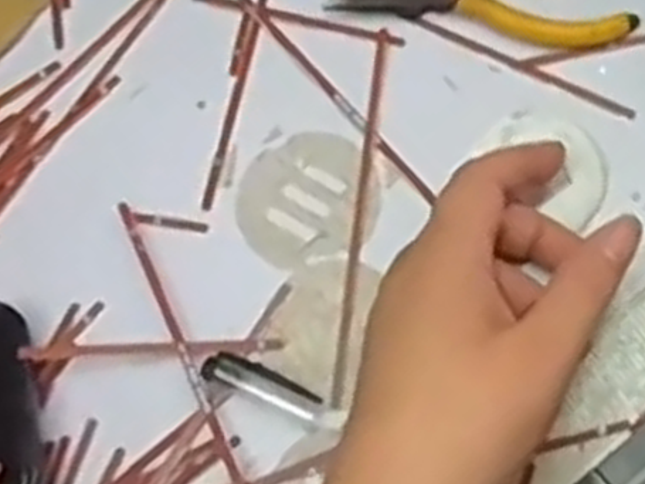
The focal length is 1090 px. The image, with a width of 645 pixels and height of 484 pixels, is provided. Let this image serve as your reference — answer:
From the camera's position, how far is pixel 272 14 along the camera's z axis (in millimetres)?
451

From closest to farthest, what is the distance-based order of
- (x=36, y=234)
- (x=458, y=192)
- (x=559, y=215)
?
(x=458, y=192) → (x=559, y=215) → (x=36, y=234)

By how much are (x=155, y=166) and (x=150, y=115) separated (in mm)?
22

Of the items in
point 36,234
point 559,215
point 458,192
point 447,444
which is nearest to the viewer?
point 447,444

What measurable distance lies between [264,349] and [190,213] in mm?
62

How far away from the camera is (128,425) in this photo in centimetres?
41.7

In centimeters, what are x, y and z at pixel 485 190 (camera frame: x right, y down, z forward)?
(5.4, -1.7, 36.1)

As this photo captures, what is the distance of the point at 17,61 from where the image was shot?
46.3 cm

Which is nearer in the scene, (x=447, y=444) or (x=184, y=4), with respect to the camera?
(x=447, y=444)

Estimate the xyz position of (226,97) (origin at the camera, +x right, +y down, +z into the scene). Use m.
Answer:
(-0.037, -0.058, 0.446)

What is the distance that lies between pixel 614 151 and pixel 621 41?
0.151 feet

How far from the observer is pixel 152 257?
0.427 metres

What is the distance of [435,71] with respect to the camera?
42.9 centimetres

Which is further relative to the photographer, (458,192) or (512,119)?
(512,119)

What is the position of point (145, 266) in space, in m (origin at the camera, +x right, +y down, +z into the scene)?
(-0.064, 0.008, 0.427)

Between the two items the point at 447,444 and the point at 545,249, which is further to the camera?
the point at 545,249

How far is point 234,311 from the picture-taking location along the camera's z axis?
41.7cm

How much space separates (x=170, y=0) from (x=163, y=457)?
0.599ft

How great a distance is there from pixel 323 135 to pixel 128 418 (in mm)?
126

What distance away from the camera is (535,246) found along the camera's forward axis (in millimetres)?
390

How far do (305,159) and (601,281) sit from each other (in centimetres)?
14.0

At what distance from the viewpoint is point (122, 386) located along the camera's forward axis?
42.1 centimetres

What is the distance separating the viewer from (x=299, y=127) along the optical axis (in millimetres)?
436
